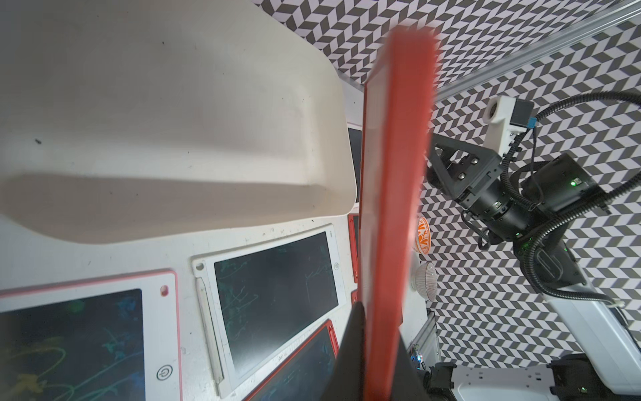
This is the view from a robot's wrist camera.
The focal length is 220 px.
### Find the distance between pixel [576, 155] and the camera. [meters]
About 0.593 m

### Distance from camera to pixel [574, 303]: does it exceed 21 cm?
Yes

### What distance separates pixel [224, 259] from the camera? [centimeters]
About 29.4 cm

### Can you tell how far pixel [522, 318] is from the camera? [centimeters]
About 69.8 cm

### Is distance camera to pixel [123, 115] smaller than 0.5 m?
Yes

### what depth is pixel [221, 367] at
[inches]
About 10.6 in

